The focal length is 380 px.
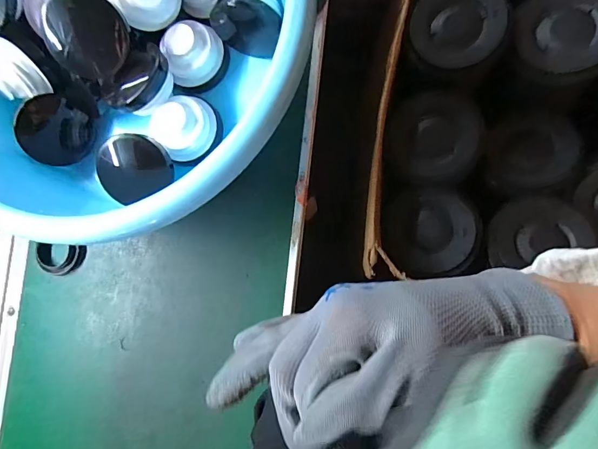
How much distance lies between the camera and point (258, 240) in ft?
1.40

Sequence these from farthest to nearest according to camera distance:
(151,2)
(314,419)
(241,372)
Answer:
(151,2) > (241,372) > (314,419)

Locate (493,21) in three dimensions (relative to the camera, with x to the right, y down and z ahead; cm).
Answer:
(22.7, -23.6, 44.4)

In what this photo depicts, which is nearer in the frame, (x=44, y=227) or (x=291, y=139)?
(x=44, y=227)

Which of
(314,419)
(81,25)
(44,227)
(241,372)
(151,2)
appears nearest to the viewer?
(314,419)

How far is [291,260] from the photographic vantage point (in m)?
0.41

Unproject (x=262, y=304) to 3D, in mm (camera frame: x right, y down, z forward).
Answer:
(-40, 88, 417)

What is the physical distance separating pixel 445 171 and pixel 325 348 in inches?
14.49

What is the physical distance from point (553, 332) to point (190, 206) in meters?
0.25

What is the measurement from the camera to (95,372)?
44.7cm

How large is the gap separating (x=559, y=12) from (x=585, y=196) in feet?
0.75

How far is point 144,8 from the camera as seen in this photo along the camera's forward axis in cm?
37.0

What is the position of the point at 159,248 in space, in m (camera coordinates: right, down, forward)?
(-0.162, 0.027, 0.442)

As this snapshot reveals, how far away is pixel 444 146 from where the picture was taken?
19.04 inches

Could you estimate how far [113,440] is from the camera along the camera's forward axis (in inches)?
17.06

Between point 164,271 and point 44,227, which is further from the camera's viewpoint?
point 164,271

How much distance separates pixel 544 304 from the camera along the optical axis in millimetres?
200

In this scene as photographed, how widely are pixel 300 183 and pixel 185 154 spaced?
12.9cm

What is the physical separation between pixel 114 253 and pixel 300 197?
0.750ft

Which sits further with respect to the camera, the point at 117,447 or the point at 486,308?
the point at 117,447

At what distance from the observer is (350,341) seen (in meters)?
0.19

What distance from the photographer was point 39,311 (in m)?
0.46

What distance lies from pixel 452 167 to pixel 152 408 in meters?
0.46
